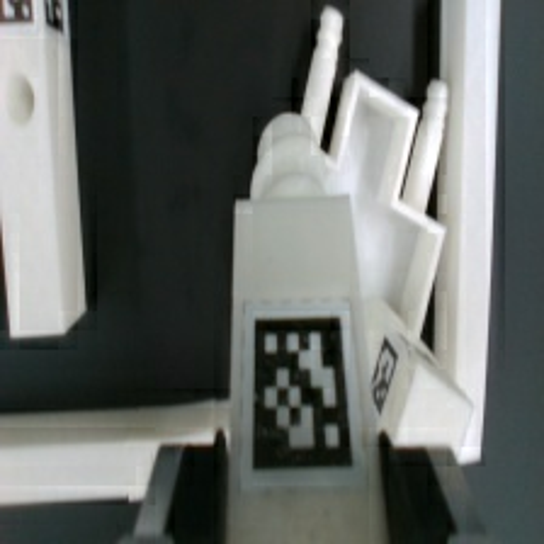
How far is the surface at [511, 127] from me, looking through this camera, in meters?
0.253 meters
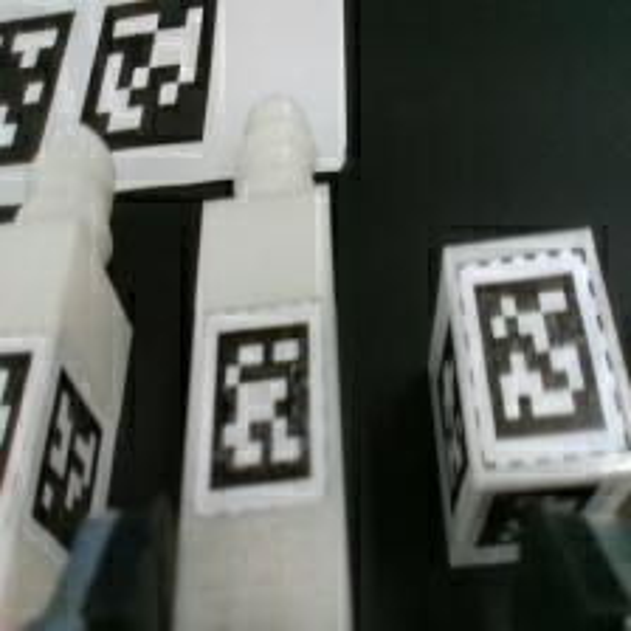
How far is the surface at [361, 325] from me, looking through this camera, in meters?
0.127 meters
